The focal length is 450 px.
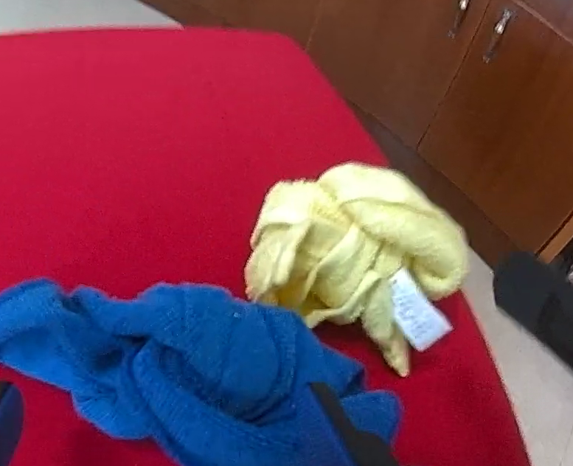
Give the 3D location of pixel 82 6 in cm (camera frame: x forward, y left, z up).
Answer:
(137.0, 67.6, 85.1)

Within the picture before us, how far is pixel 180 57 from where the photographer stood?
1.026 feet

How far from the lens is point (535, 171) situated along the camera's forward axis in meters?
0.882

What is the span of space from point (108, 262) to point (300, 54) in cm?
27.9

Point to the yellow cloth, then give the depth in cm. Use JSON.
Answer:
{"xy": [352, 248], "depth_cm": 16.8}

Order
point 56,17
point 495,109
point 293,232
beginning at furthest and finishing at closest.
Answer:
point 56,17
point 495,109
point 293,232

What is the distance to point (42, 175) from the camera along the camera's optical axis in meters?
0.198

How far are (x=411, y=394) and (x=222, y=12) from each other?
132.7cm

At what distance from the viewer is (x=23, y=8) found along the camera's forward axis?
4.188ft

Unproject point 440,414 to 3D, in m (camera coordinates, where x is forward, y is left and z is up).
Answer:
(0.182, -0.073, -0.076)

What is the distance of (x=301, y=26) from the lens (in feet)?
3.676

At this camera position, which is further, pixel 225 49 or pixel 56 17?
pixel 56 17

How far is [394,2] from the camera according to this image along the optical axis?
3.055ft

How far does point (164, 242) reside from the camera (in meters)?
0.194

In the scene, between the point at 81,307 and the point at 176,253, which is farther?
the point at 176,253

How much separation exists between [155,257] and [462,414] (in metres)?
0.158

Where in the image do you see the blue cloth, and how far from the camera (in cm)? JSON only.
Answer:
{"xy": [197, 366], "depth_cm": 11.7}

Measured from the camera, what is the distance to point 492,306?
973 mm

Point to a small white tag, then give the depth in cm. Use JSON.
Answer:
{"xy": [419, 313], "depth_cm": 16.9}

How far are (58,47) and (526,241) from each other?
100.8cm
